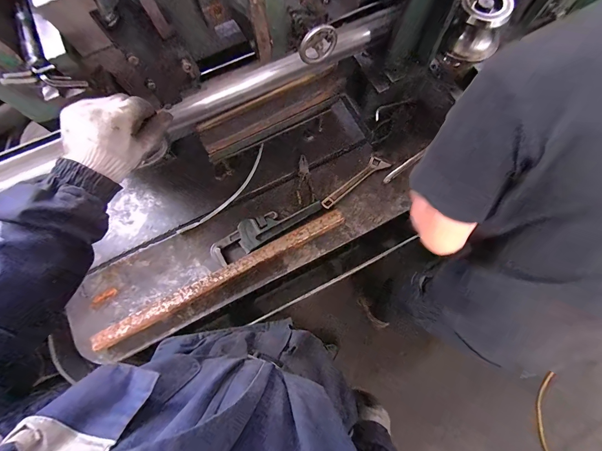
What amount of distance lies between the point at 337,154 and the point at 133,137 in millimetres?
725

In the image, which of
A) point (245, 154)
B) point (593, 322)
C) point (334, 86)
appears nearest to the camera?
point (334, 86)

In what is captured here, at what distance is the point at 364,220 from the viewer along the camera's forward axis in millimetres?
933

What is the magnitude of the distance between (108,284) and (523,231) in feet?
5.74

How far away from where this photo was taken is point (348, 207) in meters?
0.94

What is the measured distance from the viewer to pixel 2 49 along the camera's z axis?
521 millimetres

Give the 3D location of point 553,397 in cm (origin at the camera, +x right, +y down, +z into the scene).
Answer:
(125.7, 85.1, 141.8)

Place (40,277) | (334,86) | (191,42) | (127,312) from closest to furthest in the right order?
(40,277), (191,42), (334,86), (127,312)

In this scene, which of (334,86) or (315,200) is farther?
(315,200)

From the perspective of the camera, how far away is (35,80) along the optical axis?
0.40m

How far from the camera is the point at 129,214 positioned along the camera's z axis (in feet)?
3.29

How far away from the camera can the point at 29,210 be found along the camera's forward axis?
31.7 cm

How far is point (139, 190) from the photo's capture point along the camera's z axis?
1042mm

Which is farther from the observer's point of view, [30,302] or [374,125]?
[374,125]

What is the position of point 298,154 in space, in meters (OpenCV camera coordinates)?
(-0.007, -0.261, 1.042)

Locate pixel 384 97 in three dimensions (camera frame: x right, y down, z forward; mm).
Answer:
(267, -409, 897)

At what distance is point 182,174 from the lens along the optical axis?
991 millimetres

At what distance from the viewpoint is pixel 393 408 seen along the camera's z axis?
4.776 ft

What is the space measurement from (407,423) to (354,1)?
1751 millimetres

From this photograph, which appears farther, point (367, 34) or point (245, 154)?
point (245, 154)

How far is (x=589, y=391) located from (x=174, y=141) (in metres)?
2.18

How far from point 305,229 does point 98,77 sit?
23.29 inches

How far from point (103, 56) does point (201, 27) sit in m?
0.29
